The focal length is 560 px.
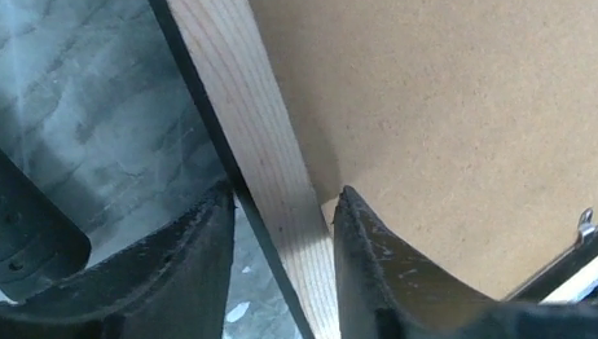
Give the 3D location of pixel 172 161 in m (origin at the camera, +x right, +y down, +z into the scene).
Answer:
(-0.032, -0.002, 0.141)

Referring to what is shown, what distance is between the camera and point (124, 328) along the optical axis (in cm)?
6.2

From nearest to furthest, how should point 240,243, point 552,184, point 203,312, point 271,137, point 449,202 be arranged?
point 203,312
point 271,137
point 240,243
point 449,202
point 552,184

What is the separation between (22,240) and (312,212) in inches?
2.71

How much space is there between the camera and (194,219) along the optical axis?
0.375ft

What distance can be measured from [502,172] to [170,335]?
5.65 inches

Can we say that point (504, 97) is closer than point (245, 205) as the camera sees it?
No

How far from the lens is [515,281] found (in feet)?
0.749

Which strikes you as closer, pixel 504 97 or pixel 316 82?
pixel 316 82

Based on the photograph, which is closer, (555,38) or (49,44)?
(49,44)

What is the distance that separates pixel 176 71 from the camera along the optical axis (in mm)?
131

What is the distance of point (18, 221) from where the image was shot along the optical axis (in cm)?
11.2

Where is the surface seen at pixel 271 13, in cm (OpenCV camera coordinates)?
(-0.6, -3.6, 12.7)

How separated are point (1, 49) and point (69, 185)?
0.035 m

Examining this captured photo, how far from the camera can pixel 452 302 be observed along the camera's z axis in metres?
0.075

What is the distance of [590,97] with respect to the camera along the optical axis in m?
0.197

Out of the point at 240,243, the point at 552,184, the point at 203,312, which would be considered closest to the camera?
the point at 203,312

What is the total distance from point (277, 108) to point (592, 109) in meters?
0.134

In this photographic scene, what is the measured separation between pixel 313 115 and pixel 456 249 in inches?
3.34

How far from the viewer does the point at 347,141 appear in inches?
6.05

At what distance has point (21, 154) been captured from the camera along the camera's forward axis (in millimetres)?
122

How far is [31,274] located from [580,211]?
8.01 inches

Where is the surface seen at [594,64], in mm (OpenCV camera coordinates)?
(103, -37, 190)
